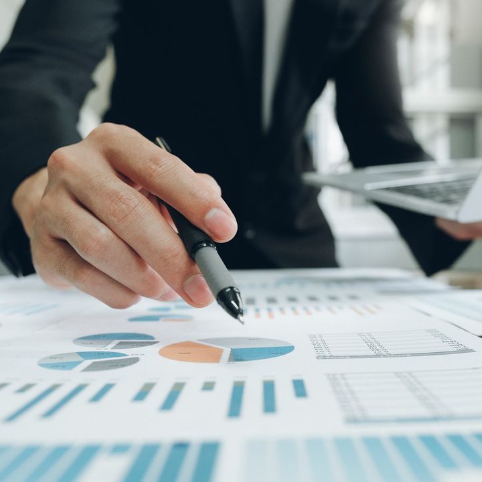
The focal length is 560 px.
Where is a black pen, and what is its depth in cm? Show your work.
Location: (207, 259)
Endpoints: (157, 137), (241, 323)
Apparent span = √((241 - 157)² + (323 - 137)²) = 204 px
Real span ≈ 11.5 cm
Distance = focal length × real span / apparent span = 560 × 11.5 / 204 = 31.6 cm
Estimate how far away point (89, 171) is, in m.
0.354
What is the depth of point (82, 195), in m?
0.354
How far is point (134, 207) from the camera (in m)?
0.340
